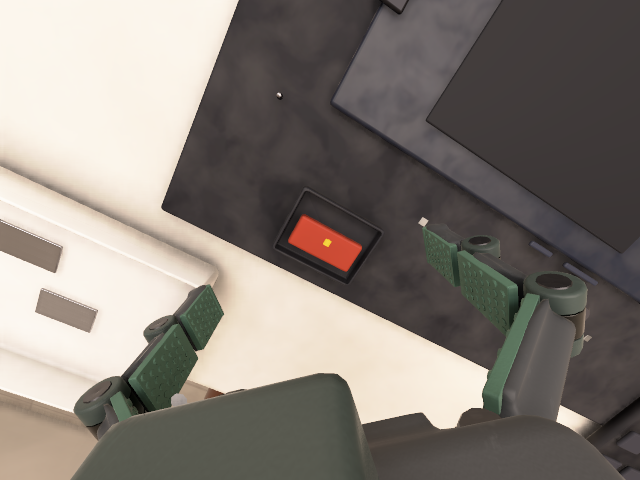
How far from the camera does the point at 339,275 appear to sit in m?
0.282

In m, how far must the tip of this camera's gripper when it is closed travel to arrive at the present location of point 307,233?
0.087

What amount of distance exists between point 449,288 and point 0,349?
0.524 meters

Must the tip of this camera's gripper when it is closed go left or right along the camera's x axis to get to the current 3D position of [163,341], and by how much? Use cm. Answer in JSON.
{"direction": "left", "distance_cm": 7.1}

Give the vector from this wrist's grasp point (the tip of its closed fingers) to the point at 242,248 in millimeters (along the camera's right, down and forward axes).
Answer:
(-81, -12, 109)

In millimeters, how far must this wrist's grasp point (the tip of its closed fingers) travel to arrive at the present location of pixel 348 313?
169

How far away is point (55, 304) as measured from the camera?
0.292m

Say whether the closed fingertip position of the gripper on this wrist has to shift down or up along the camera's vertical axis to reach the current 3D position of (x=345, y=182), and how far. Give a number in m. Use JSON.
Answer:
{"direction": "up", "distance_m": 0.077}

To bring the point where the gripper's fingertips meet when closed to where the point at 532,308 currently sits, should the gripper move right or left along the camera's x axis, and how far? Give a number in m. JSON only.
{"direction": "right", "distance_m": 0.066}

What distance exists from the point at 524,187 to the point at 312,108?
21.3cm

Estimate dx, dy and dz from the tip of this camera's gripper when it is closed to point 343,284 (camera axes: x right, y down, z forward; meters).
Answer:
(0.026, 0.025, 0.103)

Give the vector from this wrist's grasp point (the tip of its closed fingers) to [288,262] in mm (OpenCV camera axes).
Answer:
(-33, 3, 115)

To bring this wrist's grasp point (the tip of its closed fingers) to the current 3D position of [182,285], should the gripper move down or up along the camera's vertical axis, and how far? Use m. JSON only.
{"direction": "down", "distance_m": 0.029}

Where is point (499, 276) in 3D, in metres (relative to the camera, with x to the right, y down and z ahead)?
(0.067, 0.014, 0.099)

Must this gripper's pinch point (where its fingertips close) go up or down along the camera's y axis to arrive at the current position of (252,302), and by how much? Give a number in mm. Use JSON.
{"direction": "down", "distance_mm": 53}

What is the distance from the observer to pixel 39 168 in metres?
0.258

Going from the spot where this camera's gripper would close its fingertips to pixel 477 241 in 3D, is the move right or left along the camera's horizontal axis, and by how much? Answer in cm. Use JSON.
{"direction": "right", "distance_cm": 7.6}

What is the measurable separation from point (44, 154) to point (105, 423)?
0.289 metres

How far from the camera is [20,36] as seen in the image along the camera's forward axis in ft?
0.730

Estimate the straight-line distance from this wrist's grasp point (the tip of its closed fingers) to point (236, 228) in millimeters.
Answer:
136
